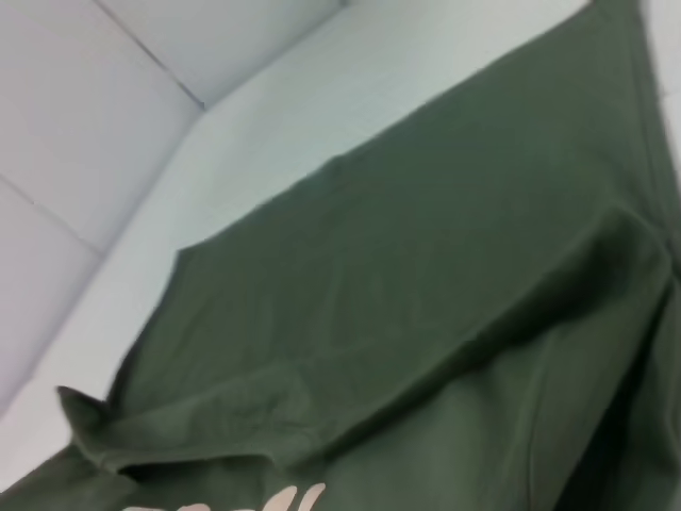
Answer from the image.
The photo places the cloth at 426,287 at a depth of 0.38 m.
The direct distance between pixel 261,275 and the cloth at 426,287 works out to 0.21 m.
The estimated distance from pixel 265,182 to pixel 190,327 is 0.21 m.
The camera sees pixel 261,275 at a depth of 0.56 m.
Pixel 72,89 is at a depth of 1.07 m.
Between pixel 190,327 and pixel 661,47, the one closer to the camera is pixel 661,47.
